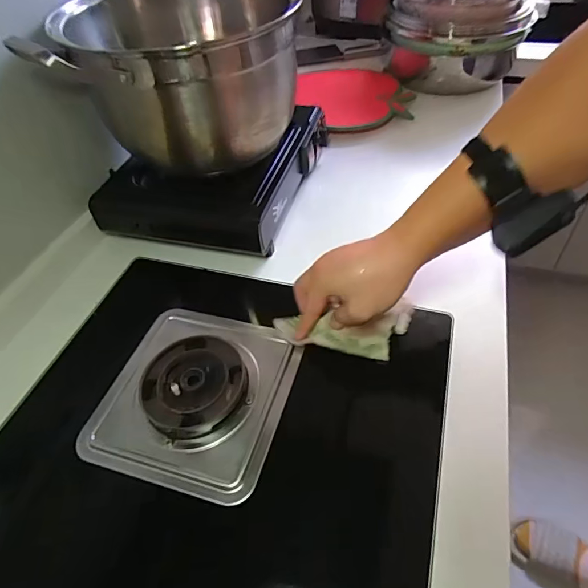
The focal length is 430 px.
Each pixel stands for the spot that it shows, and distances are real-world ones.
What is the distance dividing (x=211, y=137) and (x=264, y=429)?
13.20 inches

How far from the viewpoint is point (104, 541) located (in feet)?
2.609

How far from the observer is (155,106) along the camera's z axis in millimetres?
472

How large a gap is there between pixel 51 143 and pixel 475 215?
1.974 ft

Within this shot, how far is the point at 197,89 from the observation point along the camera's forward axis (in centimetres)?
45.5

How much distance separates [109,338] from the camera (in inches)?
34.29

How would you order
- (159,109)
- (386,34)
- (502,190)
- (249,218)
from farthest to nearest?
(386,34) > (249,218) > (159,109) > (502,190)

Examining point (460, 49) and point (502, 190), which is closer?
point (502, 190)

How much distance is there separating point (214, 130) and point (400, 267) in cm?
27.6

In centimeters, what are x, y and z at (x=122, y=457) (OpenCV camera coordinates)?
(-16.7, 15.9, 44.2)

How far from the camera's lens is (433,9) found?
0.794 metres

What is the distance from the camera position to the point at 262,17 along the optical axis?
0.633 metres

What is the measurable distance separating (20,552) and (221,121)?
74.2 centimetres

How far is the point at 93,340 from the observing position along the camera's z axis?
854 millimetres

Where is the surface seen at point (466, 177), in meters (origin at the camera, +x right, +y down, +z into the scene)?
(0.155, -0.106, 0.371)

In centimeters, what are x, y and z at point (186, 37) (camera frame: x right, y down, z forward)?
(-16.5, -39.5, 64.8)

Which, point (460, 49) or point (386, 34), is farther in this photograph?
point (386, 34)

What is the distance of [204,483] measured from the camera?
1.362 ft

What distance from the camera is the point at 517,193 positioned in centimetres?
35.3

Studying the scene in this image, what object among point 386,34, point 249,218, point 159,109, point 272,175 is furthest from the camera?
point 386,34

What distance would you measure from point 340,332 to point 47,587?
654mm

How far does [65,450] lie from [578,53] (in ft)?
3.069

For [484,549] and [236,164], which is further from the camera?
[236,164]
